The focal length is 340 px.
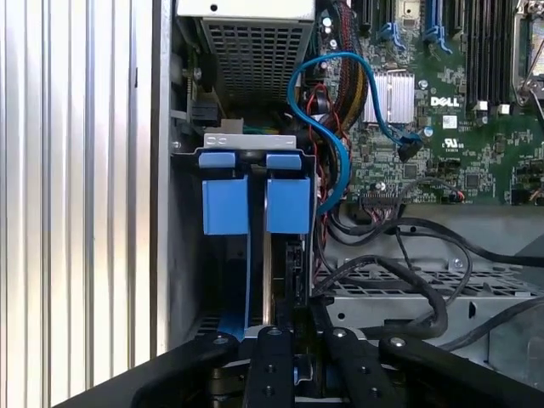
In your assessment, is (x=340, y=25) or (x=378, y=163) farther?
(x=378, y=163)

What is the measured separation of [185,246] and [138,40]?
0.718 ft

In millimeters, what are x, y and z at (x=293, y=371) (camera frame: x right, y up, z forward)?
(6, -41, 84)

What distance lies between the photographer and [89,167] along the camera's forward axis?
0.30 meters

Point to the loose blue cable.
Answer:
(340, 151)

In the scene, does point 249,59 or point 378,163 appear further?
point 378,163

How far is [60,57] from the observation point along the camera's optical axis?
0.30 m

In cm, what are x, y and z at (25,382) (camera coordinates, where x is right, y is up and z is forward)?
(-21.8, -15.4, 29.5)

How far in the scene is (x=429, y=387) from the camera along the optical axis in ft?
0.27

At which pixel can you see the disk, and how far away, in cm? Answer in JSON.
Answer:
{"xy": [287, 205], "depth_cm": 16.3}

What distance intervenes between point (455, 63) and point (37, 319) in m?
0.44

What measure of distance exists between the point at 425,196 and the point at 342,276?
0.386ft

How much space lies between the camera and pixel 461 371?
0.08 meters

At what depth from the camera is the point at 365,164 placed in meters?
0.30

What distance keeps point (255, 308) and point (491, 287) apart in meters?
0.18

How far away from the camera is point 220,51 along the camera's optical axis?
18.4cm

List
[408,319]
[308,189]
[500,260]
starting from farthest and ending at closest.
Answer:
[500,260] → [408,319] → [308,189]

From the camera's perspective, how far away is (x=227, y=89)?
0.24 m

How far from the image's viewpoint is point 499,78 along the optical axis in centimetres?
30.3
